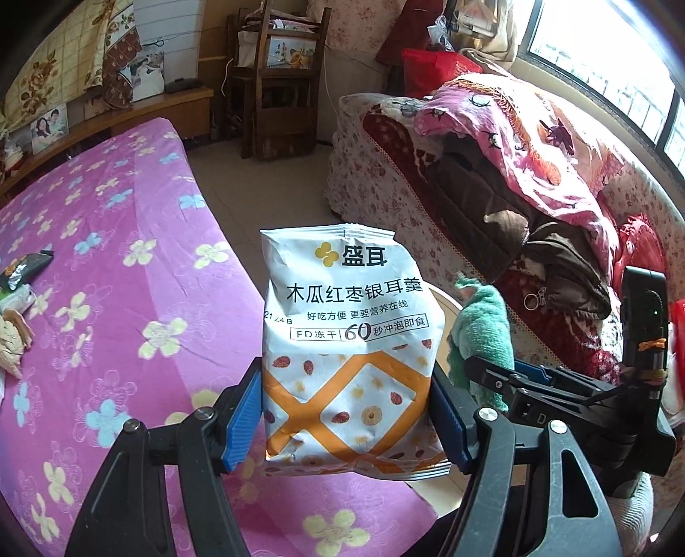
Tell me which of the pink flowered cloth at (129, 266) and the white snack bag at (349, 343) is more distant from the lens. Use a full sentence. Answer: Of the pink flowered cloth at (129, 266) and the white snack bag at (349, 343), the one farther from the camera is the pink flowered cloth.
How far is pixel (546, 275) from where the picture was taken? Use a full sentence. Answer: Pixel (546, 275) lies at roughly 41.7 centimeters from the camera.
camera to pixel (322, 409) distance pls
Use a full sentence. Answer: The camera's distance to pixel (322, 409) comes out to 10.0 centimeters.
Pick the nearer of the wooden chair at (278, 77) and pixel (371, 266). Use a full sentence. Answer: In this photo, of the wooden chair at (278, 77) and pixel (371, 266), the one closer to the camera is pixel (371, 266).
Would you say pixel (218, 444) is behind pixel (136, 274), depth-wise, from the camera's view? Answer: No
